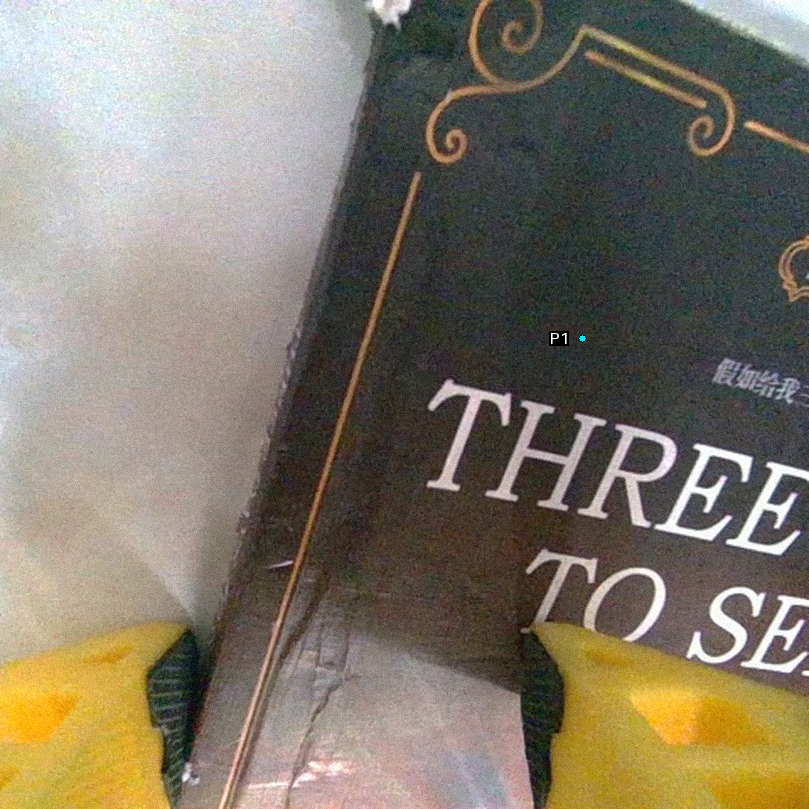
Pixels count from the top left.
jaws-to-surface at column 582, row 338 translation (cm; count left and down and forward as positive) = (-2, -5, 0)
